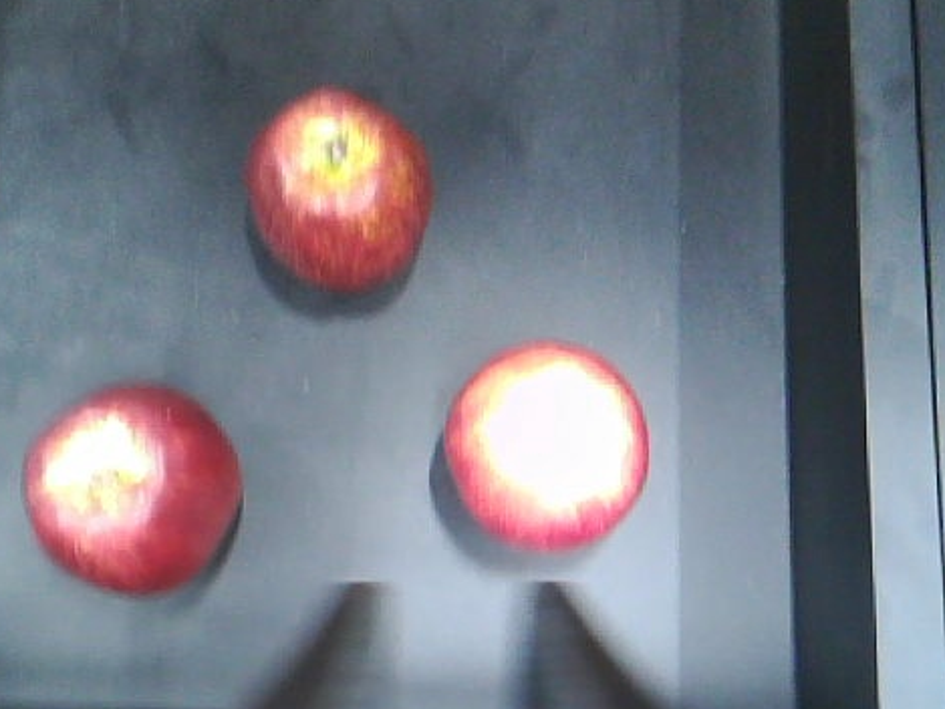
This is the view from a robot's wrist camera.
Q1. so is the apple near [131, 478] left of the tool tip or what
Write 1 for yes and 0 for no.
A1. 1

Q2. How far forward along the tool axis does the apple near [131, 478] sit relative to the gripper's fingertips?
A2. 20.1 cm.

